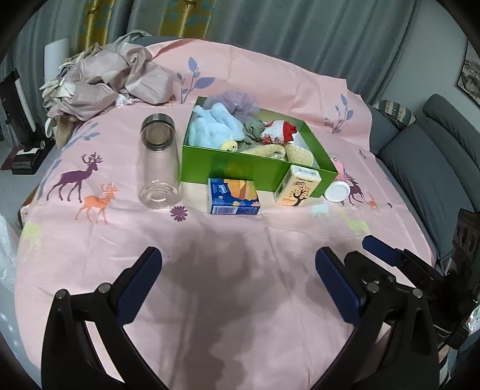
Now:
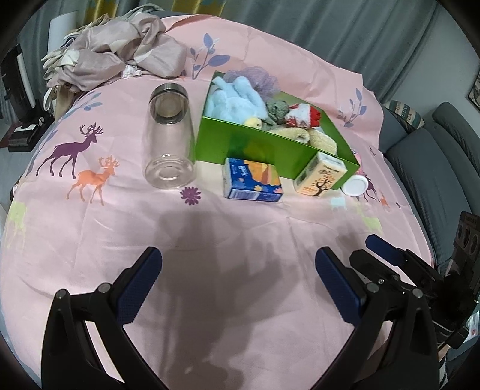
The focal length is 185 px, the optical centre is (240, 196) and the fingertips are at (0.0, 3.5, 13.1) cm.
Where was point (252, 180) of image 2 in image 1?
[230, 197]
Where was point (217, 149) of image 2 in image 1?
[201, 171]
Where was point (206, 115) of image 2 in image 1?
[187, 143]
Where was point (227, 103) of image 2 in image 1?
[206, 129]
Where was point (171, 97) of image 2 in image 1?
[159, 126]
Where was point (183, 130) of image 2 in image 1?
[170, 156]
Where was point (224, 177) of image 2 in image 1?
[207, 195]
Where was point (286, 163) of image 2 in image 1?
[266, 177]
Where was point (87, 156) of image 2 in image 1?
[90, 183]
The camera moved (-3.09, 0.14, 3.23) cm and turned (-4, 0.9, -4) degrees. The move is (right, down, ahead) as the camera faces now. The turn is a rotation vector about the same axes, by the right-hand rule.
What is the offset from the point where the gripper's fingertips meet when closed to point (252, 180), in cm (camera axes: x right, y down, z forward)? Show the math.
In image 1: (230, 197)
Lens distortion: small
Without the rotation = (230, 197) rotated by (4, -0.9, 4) degrees = (227, 183)
Parallax in x = 227 - 252 = -25 px
Pixels from centre = 227 - 240 = -13 px
Depth = (focal length × move right - pixels from centre × move ahead) / parallax = (185 × (-3.09) - (-13) × 3.23) / (-25) = (-571.65 - (-41.99)) / (-25) = -529.66 / (-25) = 21.2 cm
Right of the camera = (x - centre x) × depth / focal length = (252 - 240) × 21.2 / 185 = 1.4 cm
Down from the camera = (y - centre y) × depth / focal length = (180 - 196) × 21.2 / 185 = -1.8 cm
Offset = (right, down, depth) - fingertips = (1.4, -1.8, 21.2) - (0.0, 3.5, 13.1) = (1.4, -5.3, 8.1) cm
Is that point where the fingertips would close? no
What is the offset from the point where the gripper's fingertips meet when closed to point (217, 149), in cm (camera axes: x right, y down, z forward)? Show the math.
In image 1: (201, 171)
Lens distortion: too large to triangulate
Estimated depth ≈ 23.5 cm
Right of the camera ≈ -3.0 cm
Down from the camera ≈ -6.1 cm
Offset = (right, down, depth) - fingertips = (-3.0, -6.1, 23.5) - (0.0, 3.5, 13.1) = (-3.0, -9.6, 10.4) cm
Is that point where the fingertips would close? no
